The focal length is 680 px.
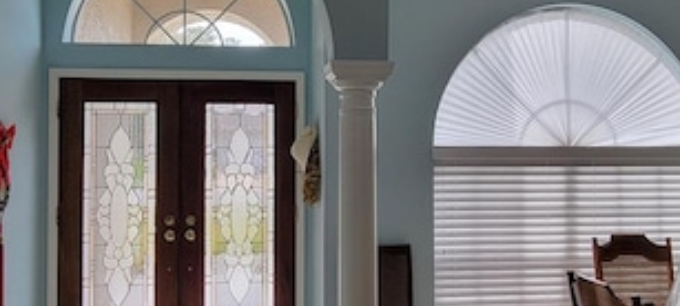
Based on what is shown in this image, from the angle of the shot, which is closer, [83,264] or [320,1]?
[320,1]

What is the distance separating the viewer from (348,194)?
2.91m

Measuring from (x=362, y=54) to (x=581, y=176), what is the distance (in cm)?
216

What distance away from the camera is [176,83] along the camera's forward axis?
14.6 feet

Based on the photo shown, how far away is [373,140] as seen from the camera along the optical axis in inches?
116

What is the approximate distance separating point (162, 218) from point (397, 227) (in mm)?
1570

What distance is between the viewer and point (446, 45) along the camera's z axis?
163 inches

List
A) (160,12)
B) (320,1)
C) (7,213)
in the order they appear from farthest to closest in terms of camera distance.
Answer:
(160,12)
(7,213)
(320,1)

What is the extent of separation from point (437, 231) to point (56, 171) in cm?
246

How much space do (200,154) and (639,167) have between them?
286 cm

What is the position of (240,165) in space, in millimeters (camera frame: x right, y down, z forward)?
(-679, 79, 4581)

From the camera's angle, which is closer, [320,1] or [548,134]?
[320,1]

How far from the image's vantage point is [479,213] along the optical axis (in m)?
4.23

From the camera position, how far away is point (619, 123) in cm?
443

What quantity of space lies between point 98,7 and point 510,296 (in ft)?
10.7

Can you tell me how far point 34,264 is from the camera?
427cm

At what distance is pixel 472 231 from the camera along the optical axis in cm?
422

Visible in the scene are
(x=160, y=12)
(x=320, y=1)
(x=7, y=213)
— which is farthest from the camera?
(x=160, y=12)

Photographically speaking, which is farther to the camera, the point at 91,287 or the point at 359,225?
the point at 91,287

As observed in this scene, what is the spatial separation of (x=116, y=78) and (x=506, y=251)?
2.74 metres

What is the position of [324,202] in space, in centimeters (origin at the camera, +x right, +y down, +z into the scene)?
(-9, 28, 391)

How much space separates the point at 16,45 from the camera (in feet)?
12.5

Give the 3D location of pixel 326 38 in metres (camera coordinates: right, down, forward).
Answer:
(-0.06, -0.50, 2.96)
